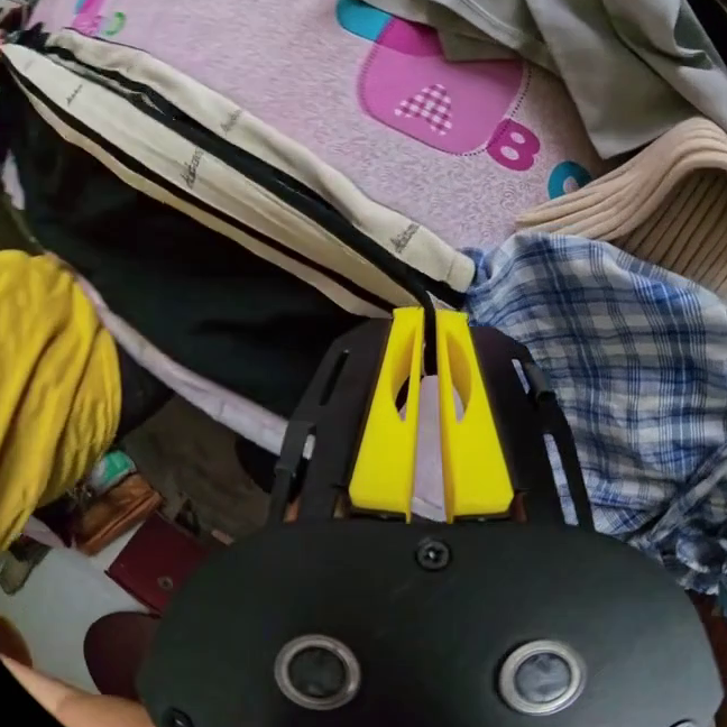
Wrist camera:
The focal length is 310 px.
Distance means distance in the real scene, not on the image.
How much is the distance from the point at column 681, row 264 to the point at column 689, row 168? roughly 95 mm
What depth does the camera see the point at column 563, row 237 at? roughly 188 mm
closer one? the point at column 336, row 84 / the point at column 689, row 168 the point at column 689, row 168
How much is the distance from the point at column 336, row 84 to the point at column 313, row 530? roughly 322 mm
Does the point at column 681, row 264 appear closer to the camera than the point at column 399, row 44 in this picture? yes
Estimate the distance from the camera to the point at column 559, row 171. roughly 200 mm
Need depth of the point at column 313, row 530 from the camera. roughly 56 mm
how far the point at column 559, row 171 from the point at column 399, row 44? roughly 187 mm
